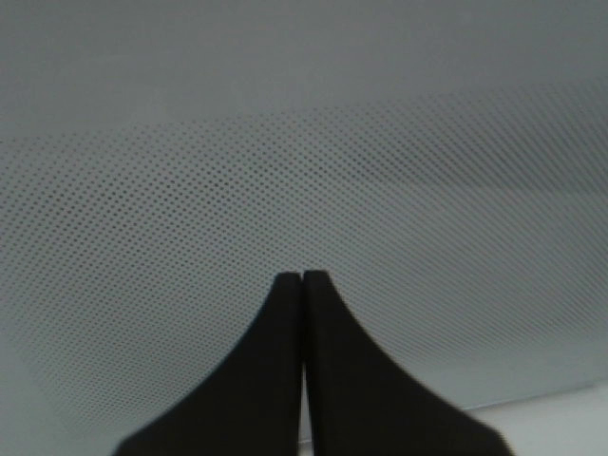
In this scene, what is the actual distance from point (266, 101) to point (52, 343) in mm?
244

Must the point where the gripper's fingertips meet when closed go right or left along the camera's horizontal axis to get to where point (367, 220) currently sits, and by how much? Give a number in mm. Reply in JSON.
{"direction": "right", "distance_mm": 48}

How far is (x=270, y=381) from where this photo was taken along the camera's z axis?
2.83 inches

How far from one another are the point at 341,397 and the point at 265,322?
0.029 metres

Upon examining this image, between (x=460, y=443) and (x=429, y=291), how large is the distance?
1.148ft

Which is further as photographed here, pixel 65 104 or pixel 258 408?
pixel 65 104

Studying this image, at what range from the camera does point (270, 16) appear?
0.911 feet

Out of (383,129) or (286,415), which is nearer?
(286,415)

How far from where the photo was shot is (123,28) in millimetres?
271

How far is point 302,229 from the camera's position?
1.116ft

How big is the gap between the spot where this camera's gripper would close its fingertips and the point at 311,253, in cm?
23.2

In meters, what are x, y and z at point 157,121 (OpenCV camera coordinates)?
(-0.091, -0.054, 0.296)

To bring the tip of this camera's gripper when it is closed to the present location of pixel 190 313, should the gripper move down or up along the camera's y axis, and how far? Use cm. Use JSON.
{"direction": "down", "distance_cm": 5.0}

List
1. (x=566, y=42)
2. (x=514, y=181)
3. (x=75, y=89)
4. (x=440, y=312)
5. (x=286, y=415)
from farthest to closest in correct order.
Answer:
1. (x=440, y=312)
2. (x=514, y=181)
3. (x=566, y=42)
4. (x=75, y=89)
5. (x=286, y=415)

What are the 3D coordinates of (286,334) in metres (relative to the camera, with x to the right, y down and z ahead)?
(-0.003, 0.024, 0.087)

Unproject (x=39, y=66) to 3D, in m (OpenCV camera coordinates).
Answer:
(-0.152, -0.081, 0.274)

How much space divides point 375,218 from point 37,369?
0.286 metres

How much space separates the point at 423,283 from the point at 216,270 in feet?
0.550

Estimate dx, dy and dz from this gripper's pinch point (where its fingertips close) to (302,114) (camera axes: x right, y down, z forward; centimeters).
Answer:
(0.0, -9.2, 18.5)

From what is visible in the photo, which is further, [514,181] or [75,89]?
[514,181]

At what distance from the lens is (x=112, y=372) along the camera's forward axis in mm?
379

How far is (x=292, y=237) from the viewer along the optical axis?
0.342m

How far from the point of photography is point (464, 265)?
38.1 cm

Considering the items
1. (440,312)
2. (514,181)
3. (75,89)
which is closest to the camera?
(75,89)

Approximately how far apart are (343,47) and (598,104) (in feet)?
0.624

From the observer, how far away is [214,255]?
340 millimetres

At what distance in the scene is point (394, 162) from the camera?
0.330 meters
